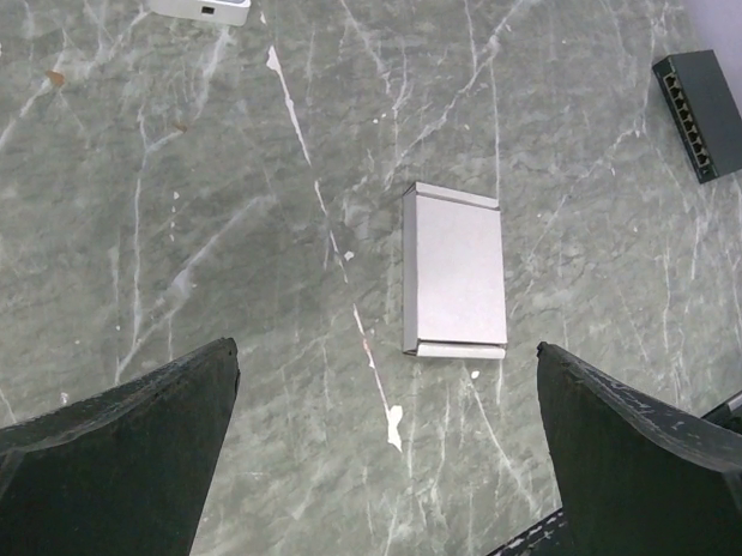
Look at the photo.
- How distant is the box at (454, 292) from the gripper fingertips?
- ~25.9 centimetres
